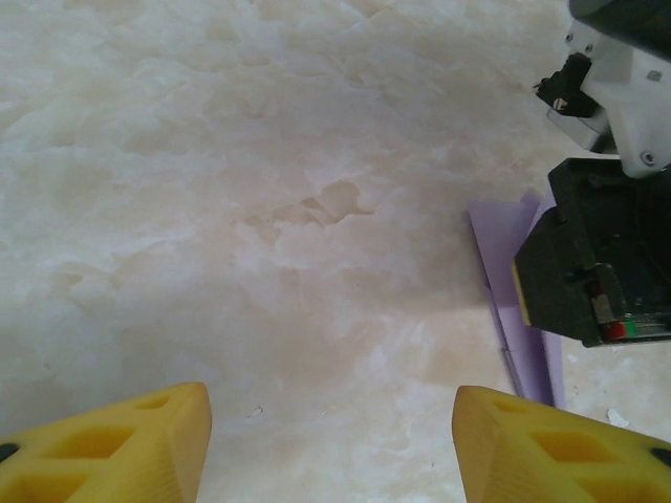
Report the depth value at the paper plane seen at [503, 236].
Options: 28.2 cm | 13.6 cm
28.2 cm
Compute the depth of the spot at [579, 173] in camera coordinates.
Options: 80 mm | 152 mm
152 mm
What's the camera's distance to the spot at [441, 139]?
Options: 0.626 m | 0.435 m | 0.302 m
0.302 m
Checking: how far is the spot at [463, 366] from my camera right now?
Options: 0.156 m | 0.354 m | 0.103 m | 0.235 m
0.235 m
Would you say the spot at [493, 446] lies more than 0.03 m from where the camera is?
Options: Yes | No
Yes
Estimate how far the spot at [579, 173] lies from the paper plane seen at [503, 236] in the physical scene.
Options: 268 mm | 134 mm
134 mm
